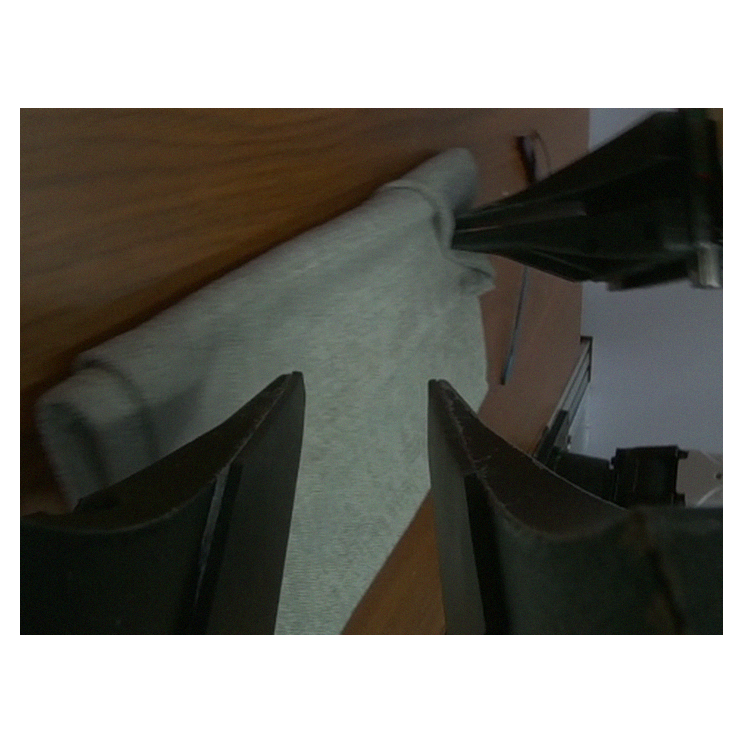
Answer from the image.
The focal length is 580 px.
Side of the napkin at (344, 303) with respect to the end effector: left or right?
left
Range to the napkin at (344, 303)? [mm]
226
